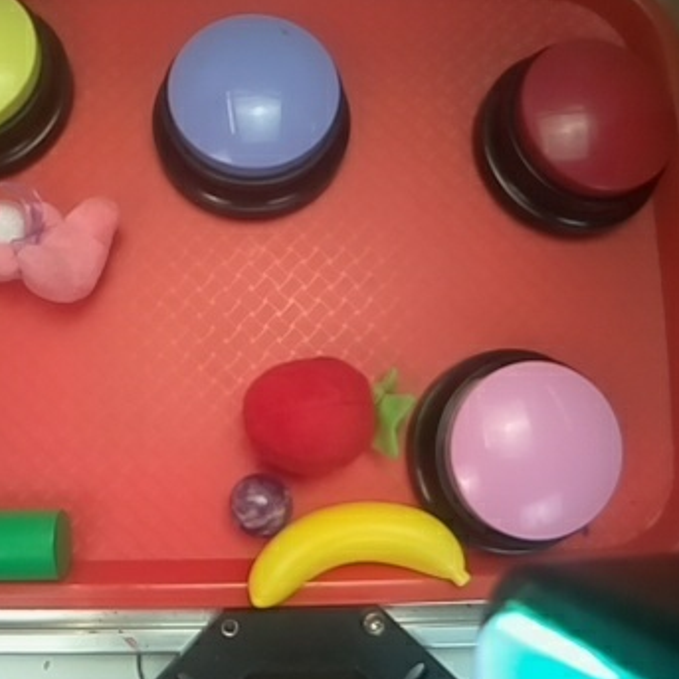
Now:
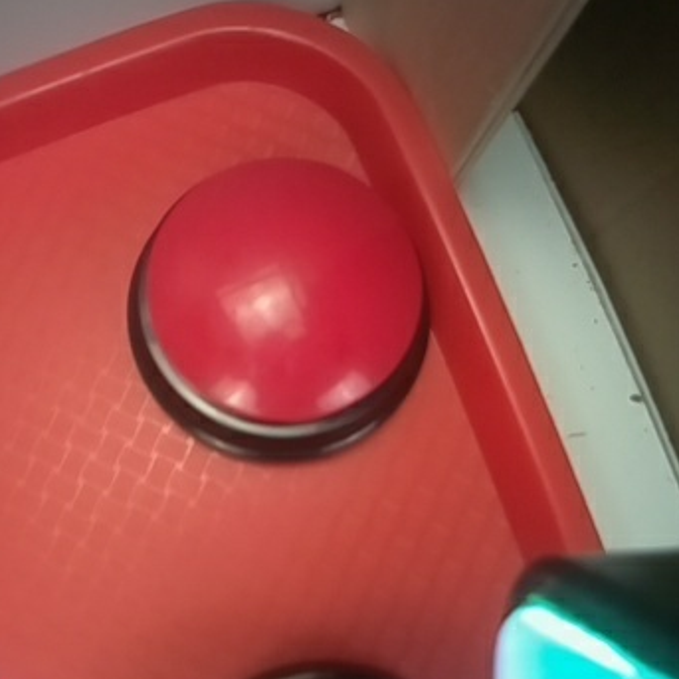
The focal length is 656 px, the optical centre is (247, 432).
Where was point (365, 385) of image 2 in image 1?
[628, 184]
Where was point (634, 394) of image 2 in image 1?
out of view
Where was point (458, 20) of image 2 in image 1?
out of view
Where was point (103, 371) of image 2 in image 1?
[447, 140]
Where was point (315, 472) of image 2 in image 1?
[558, 247]
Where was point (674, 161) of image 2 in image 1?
out of view
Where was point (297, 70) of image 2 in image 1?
[616, 11]
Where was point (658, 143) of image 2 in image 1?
out of view
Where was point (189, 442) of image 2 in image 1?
[487, 201]
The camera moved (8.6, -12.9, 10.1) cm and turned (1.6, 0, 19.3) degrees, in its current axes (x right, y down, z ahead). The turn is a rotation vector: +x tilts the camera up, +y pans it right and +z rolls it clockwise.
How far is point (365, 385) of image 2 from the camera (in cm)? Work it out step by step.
Match in image 1: (628, 184)
Lens distortion: too large to triangulate
Depth ≈ 16.1 cm
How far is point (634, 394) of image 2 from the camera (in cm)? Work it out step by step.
Match in image 1: out of view, so can't triangulate
Depth ≈ 20.1 cm
